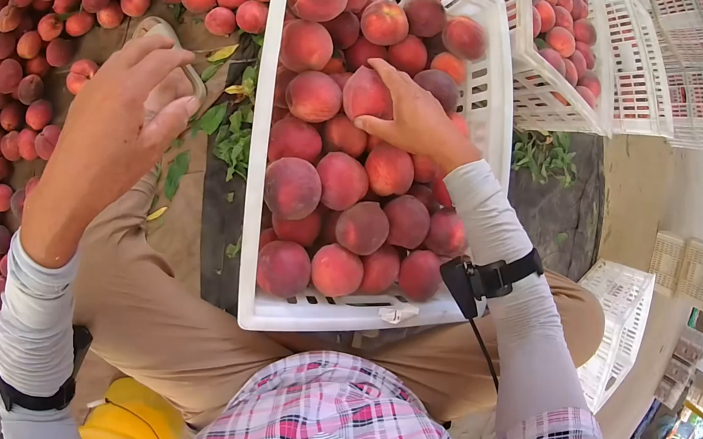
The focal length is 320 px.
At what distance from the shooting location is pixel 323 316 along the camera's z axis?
0.36 metres

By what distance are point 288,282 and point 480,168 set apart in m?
0.26

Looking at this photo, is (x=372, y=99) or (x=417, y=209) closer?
(x=372, y=99)

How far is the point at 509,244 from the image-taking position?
290 mm

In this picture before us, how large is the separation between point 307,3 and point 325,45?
6.3cm

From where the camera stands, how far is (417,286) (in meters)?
0.44

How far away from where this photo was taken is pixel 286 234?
1.360ft

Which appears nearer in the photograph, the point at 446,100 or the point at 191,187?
the point at 446,100

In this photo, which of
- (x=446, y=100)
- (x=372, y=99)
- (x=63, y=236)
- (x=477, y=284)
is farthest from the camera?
(x=446, y=100)

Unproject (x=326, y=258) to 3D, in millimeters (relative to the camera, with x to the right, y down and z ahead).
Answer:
(-30, 48, 389)

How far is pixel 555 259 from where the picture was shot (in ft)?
2.96

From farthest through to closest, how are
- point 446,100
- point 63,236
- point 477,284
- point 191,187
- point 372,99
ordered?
point 191,187 → point 446,100 → point 372,99 → point 477,284 → point 63,236

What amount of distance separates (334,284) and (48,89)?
0.74 metres

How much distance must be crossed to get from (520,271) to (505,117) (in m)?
0.23

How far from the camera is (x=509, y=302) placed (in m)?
0.29

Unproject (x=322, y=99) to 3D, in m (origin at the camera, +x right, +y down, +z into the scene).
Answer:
(-0.032, -0.144, 0.360)

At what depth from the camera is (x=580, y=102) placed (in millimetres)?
473

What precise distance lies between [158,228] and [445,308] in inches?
21.40

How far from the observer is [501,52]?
390 mm

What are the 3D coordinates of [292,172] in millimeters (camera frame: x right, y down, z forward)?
(-65, -52, 346)

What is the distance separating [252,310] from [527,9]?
0.64 meters

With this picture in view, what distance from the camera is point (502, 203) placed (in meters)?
0.30
